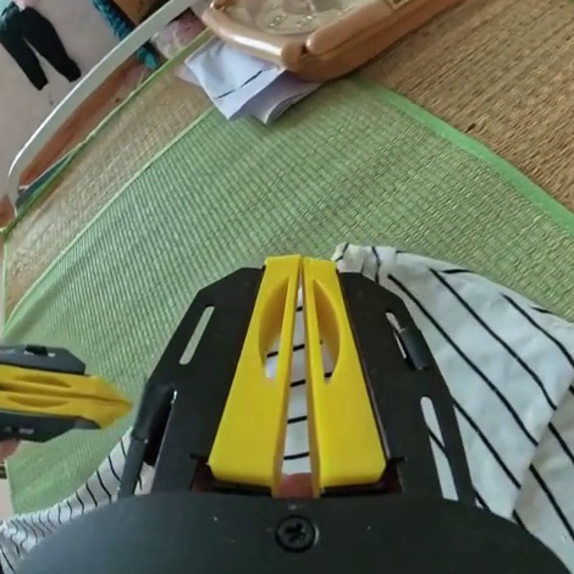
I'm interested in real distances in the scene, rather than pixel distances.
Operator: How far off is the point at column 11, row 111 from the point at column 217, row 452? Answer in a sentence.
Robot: Going straight from the point at column 217, row 452 to the point at column 11, row 111 covers 367.8 cm.
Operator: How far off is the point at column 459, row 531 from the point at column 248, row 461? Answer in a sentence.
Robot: Going straight from the point at column 248, row 461 to the point at column 459, row 531 covers 4.1 cm.
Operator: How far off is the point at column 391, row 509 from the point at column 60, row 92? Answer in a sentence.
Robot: Going straight from the point at column 60, row 92 to the point at column 391, row 509 covers 357.7 cm.
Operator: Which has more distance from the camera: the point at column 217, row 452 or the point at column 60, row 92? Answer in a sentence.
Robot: Seen from the camera, of the point at column 60, row 92 and the point at column 217, row 452 the further one is the point at column 60, row 92.
